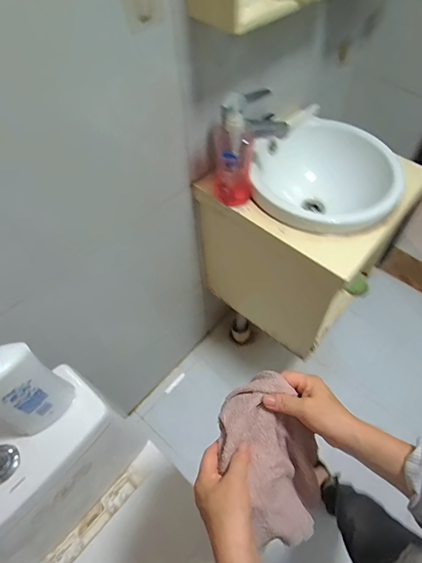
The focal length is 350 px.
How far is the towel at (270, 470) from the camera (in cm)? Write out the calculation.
Edge pixels: (239, 387), (302, 541)
Physical size ≈ 22.0 cm
Apparent size = sqrt((302 - 239)^2 + (541 - 387)^2) = 166 px
Distance = focal length * physical size / apparent size = 350 * 22.0 / 166 = 46.4 cm
